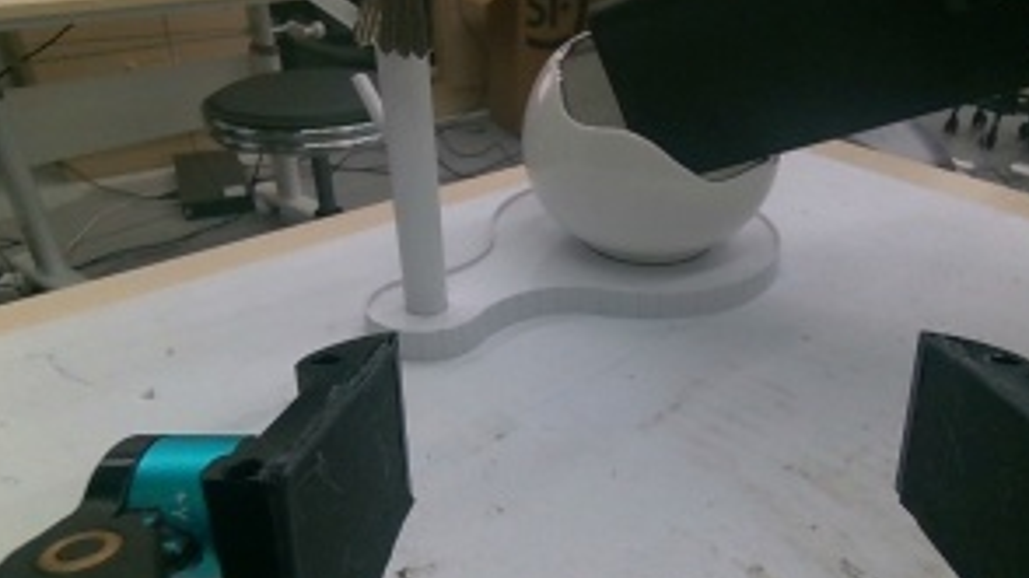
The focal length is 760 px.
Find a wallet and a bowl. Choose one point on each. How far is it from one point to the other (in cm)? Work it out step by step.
Wallet: at (827, 43), depth ≈ 30.7 cm
Bowl: at (645, 194), depth ≈ 35.8 cm
Difference in the image plane ≈ 8.6 cm
Depth difference = 35.8 - 30.7 = 5.1 cm
Total distance = √(difference in the image plane² + depth difference²) = √(8.6² + 5.1²) = 10.0 cm
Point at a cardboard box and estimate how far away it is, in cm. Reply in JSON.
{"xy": [547, 15], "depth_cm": 248.3}
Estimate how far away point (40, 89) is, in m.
1.482
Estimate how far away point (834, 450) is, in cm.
30.3
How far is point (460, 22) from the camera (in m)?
2.713
